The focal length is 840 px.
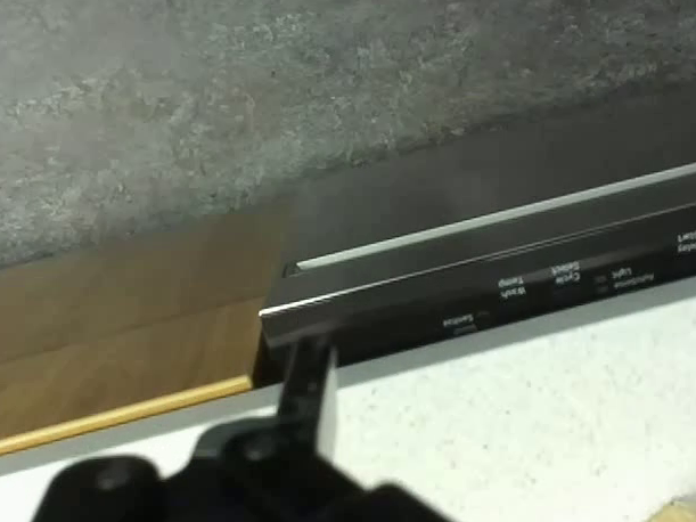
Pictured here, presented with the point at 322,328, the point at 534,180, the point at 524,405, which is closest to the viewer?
the point at 524,405

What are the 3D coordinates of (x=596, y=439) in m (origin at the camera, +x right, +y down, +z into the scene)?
(0.119, 0.086, 0.395)

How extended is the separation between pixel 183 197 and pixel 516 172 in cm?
67.0

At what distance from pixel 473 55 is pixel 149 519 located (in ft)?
3.74

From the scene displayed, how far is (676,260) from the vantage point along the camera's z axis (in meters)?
0.43

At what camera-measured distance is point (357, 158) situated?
3.957ft

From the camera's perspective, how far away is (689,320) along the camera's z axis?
383mm

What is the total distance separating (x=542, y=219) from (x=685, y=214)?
83mm

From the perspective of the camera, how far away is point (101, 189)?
47.81 inches

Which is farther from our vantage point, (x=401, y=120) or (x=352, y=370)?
(x=401, y=120)

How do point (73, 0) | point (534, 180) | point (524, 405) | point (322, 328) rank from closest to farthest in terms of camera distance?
point (524, 405)
point (322, 328)
point (534, 180)
point (73, 0)

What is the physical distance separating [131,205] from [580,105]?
2.175ft

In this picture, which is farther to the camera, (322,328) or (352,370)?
(322,328)

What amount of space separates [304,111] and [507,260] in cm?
79.9

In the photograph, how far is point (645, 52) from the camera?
118.1 cm

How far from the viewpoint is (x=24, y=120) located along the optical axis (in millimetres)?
1193

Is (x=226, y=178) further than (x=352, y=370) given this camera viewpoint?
Yes

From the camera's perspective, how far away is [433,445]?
1.288ft

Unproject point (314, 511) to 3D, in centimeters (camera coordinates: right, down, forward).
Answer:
(-0.4, 2.9, 9.7)

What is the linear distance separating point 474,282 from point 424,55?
80.0 centimetres

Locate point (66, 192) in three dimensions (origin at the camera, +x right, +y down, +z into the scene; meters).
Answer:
(-0.399, -0.098, 1.215)

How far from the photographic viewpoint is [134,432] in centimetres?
40.3

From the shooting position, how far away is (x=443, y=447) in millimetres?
393
